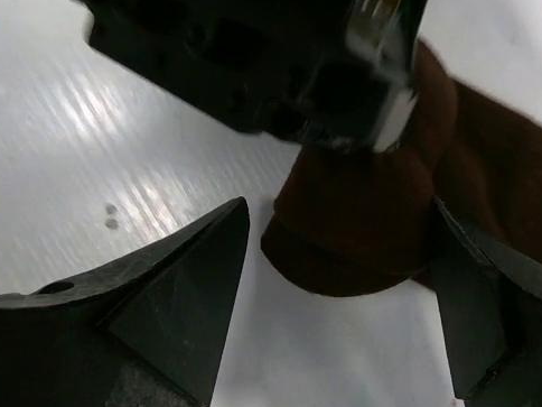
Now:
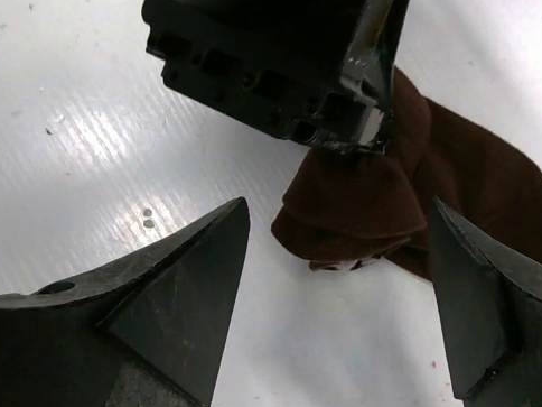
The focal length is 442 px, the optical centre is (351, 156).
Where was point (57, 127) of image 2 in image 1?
[0, 100]
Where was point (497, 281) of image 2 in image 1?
on the gripper
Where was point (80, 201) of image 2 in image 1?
[26, 193]
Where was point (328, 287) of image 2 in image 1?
[329, 308]
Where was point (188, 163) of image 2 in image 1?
[162, 150]
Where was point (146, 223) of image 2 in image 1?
[108, 223]
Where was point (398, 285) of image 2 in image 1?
[414, 307]
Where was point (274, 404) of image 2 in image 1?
out of view
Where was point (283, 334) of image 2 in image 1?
[273, 363]
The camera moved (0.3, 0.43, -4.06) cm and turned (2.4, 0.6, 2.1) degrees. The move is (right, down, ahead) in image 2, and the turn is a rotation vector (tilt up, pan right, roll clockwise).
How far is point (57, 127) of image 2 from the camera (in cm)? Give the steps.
In image 1: (0, 100)
Lens distortion: too large to triangulate
Depth ≈ 20.5 cm
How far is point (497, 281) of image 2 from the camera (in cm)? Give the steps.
In image 1: it moves with the camera, so can't triangulate
Depth ≈ 8.1 cm
